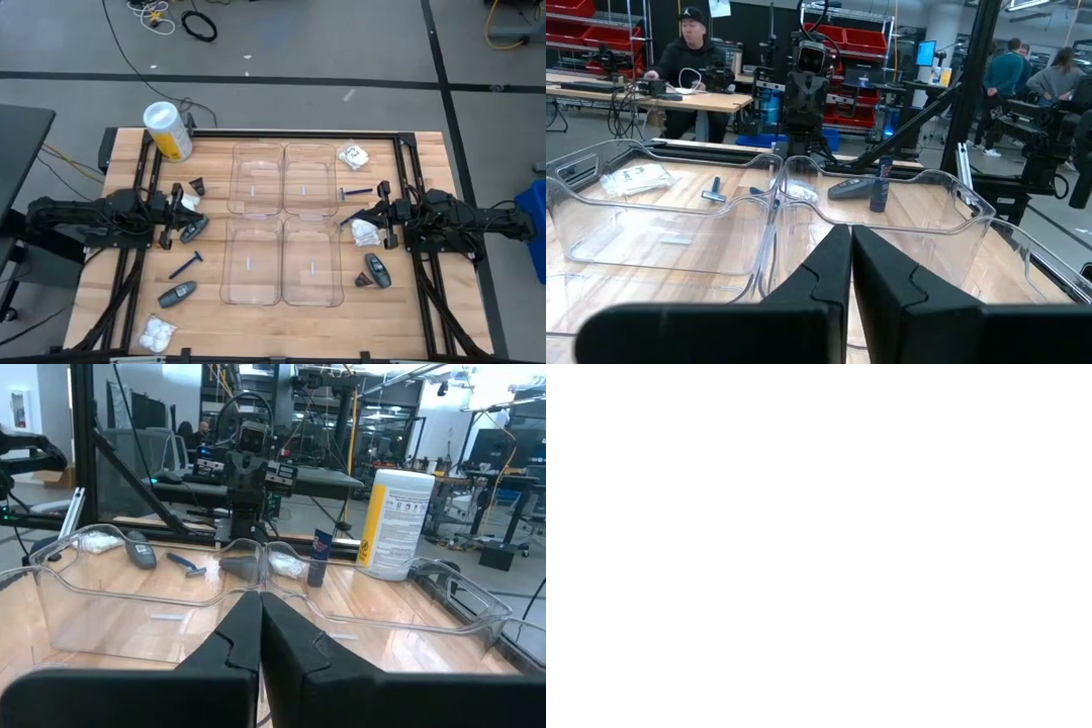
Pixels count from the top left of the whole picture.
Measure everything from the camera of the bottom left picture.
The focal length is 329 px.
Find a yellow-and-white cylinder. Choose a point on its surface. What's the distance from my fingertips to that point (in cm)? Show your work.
Where the fingertips would meet: pixel (264, 605), depth ≈ 10.9 cm
Yellow-and-white cylinder: pixel (397, 526), depth ≈ 63.2 cm
Forward = object depth - fingertip depth = 63.2 - 10.9 = 52.3 cm
Right of the fingertips ≈ 31.0 cm
Down from the fingertips ≈ -6.3 cm
Total distance = sqrt(forward^2 + right^2 + down^2) = sqrt(52.3^2 + 31.0^2 + (-6.3)^2) = 61.1 cm
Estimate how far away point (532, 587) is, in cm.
314.7
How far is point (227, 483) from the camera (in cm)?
57.2
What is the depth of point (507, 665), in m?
0.420
